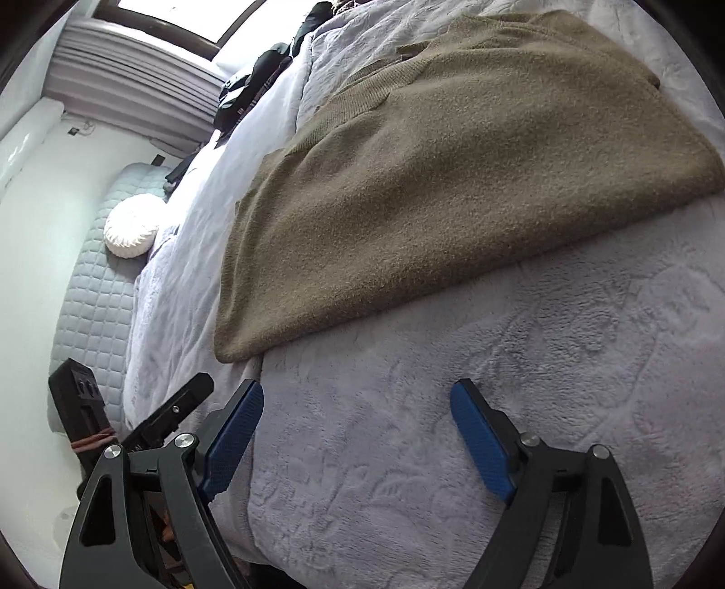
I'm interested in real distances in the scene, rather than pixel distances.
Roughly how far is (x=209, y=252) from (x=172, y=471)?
0.404m

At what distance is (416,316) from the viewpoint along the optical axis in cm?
13.6

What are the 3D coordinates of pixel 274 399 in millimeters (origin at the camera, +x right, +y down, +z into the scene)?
(-62, 68, 198)

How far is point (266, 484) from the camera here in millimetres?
175

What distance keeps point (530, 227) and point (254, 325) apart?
213 mm

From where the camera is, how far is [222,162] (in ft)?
1.630

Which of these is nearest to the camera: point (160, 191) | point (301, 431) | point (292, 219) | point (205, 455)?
point (205, 455)

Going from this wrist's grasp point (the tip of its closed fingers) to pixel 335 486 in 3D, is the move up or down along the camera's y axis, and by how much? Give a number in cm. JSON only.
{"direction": "down", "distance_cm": 6.4}

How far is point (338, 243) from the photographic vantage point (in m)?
0.186

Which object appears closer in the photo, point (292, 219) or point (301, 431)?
point (301, 431)

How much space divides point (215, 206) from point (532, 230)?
501mm

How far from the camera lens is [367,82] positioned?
0.718ft

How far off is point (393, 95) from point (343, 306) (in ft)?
0.626

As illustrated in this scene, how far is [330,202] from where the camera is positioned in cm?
19.0

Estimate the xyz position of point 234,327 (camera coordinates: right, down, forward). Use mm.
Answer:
(-118, 16, 253)

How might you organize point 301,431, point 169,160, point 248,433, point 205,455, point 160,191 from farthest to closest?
1. point 169,160
2. point 160,191
3. point 301,431
4. point 248,433
5. point 205,455

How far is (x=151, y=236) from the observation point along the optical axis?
102.4 centimetres

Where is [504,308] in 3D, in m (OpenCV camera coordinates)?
(0.060, -0.001, 0.102)

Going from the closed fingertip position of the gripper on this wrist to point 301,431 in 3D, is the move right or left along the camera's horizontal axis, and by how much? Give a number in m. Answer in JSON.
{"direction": "left", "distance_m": 0.037}

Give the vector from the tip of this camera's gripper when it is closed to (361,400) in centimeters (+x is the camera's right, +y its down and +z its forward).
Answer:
(0.2, 1.2, 1.5)

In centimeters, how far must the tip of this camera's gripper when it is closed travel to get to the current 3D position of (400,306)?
4.7

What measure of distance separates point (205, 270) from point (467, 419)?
1.336 feet

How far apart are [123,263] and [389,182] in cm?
144.1

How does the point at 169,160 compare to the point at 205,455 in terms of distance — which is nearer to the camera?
the point at 205,455

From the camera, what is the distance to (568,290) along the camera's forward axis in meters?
0.085

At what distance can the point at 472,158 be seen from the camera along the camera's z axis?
126mm
